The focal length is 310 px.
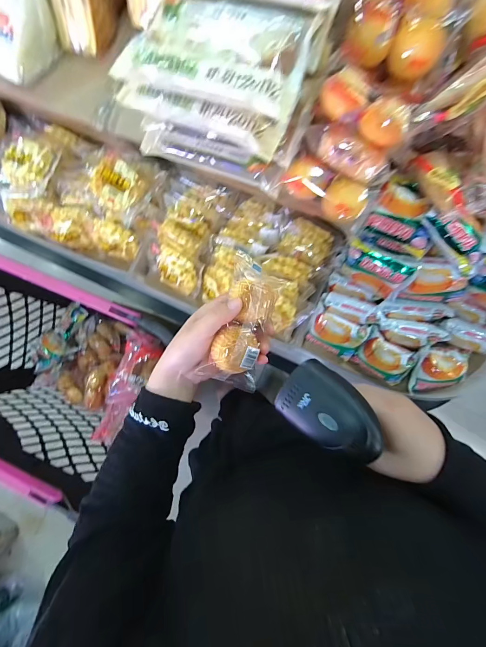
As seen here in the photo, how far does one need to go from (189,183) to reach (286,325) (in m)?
0.281

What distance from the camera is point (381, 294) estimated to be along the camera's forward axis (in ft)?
1.450

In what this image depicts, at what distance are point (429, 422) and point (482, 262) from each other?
22.7 cm

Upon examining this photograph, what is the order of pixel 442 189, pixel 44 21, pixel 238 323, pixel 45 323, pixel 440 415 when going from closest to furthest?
pixel 238 323
pixel 442 189
pixel 44 21
pixel 45 323
pixel 440 415

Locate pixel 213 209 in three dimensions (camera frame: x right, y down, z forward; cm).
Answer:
(-4.8, -18.4, 49.4)

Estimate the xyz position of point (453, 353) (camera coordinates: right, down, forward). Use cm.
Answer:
(31.8, 4.5, 46.1)

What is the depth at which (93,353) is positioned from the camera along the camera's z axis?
0.864 meters

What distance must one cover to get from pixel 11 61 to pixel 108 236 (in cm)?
24.8

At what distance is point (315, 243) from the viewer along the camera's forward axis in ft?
1.562

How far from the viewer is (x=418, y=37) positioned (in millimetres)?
300

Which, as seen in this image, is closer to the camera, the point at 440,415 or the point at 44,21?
the point at 44,21

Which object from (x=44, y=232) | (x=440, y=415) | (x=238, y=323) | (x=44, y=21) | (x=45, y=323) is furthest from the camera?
(x=440, y=415)

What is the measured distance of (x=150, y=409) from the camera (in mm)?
321

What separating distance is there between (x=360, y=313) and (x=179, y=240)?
0.299 m

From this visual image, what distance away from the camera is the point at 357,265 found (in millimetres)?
423

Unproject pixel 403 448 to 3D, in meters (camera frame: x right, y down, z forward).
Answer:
(0.135, 0.105, 0.256)

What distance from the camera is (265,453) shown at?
372 millimetres

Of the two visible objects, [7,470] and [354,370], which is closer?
[354,370]

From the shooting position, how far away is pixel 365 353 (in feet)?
1.572

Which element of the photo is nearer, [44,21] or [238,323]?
[238,323]

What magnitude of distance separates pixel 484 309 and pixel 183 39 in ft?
1.601

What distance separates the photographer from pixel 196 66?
0.954 ft

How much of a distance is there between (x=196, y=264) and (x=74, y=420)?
0.610 metres
